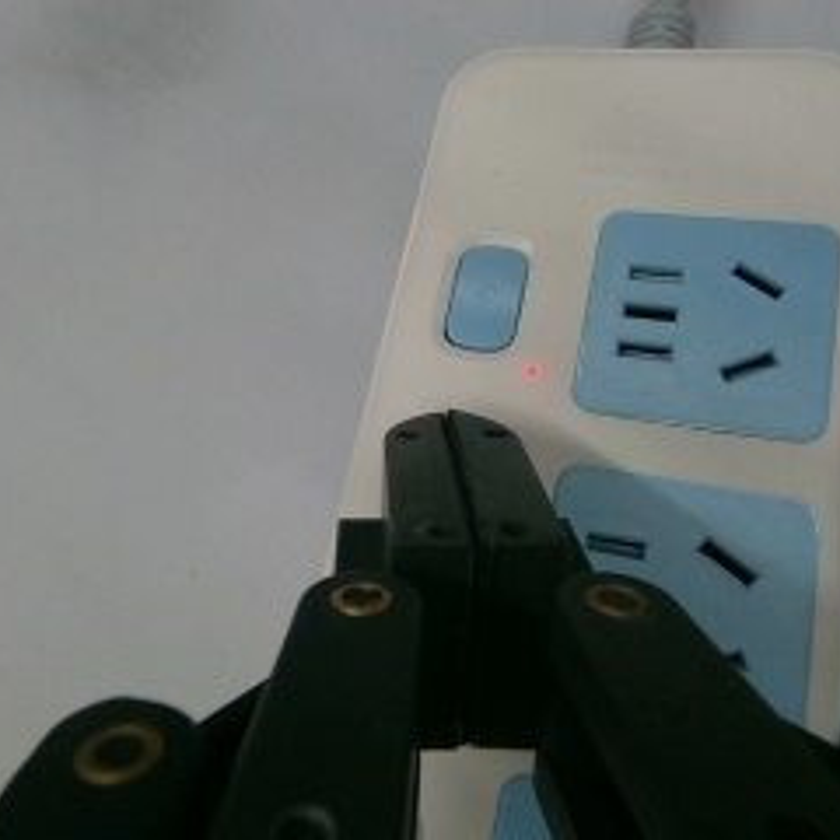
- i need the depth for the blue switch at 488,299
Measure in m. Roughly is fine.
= 0.12
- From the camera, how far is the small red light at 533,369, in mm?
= 114
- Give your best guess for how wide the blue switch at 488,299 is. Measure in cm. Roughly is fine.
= 1
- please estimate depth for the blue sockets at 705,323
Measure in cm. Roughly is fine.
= 11
